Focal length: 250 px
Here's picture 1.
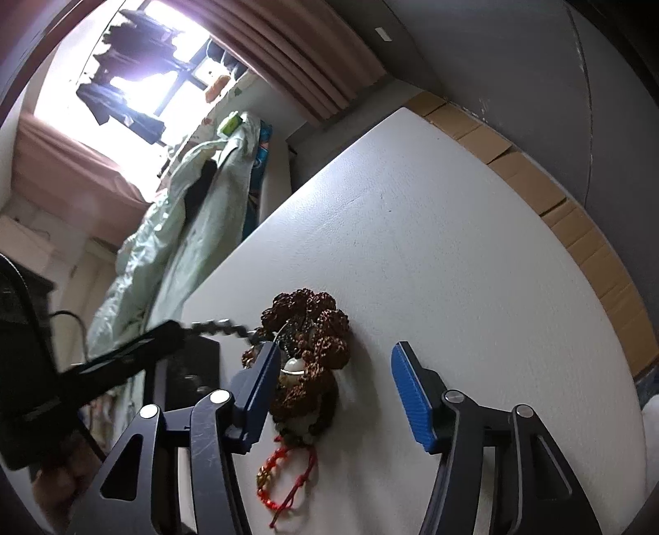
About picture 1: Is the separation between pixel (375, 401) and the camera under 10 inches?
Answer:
yes
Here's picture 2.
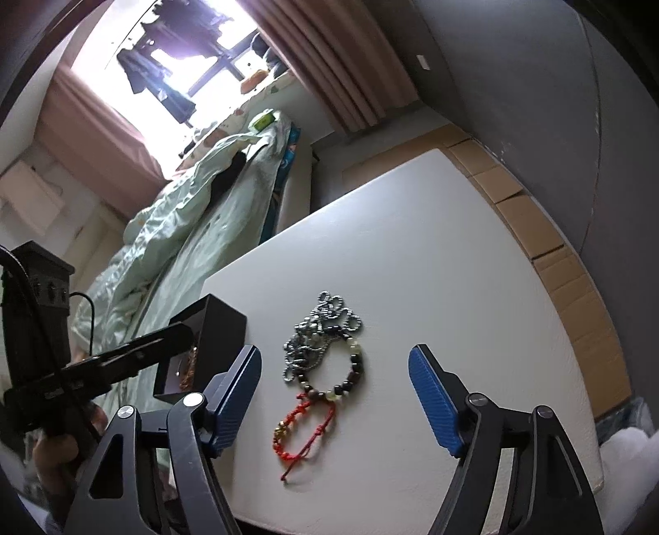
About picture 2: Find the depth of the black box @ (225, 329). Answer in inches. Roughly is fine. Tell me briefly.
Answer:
About 10 inches.
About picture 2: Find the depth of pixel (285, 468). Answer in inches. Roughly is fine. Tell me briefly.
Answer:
It's roughly 6 inches from the lens.
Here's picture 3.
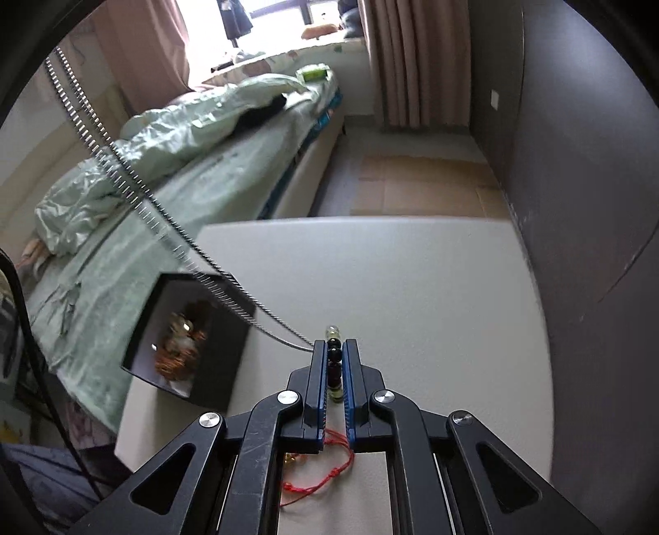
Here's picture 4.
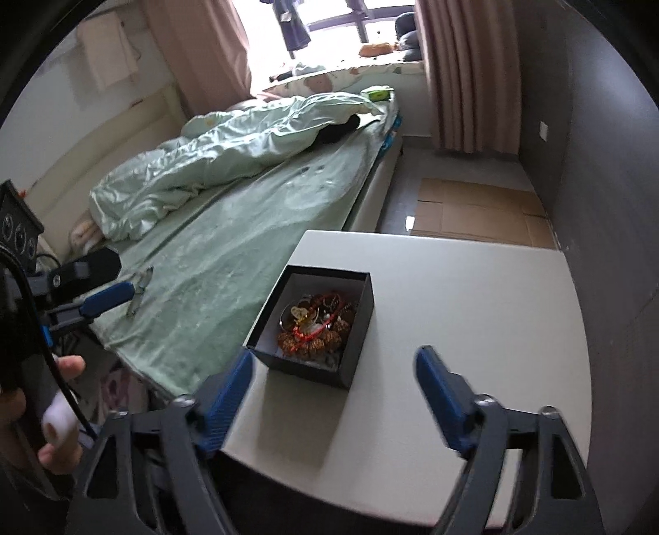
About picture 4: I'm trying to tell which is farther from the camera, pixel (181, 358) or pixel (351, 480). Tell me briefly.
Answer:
Looks like pixel (181, 358).
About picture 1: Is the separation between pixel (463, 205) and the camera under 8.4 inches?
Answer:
yes
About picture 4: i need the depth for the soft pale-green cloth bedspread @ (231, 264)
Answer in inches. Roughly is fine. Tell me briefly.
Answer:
17 inches from the camera.
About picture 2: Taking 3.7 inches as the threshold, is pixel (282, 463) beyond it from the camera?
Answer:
yes
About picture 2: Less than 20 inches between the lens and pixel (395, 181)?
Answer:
yes
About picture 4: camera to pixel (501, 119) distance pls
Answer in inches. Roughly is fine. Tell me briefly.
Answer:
Somewhere near 40 inches.
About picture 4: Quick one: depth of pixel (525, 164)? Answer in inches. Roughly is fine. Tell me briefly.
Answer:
It's about 43 inches away.
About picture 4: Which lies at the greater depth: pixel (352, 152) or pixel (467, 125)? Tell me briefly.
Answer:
It would be pixel (467, 125).
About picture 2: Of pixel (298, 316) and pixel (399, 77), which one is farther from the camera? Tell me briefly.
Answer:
That would be pixel (399, 77).
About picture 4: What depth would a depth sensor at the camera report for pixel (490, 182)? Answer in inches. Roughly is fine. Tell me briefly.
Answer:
That's 44 inches.
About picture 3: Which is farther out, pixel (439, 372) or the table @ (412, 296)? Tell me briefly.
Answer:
The table @ (412, 296), it's more distant.
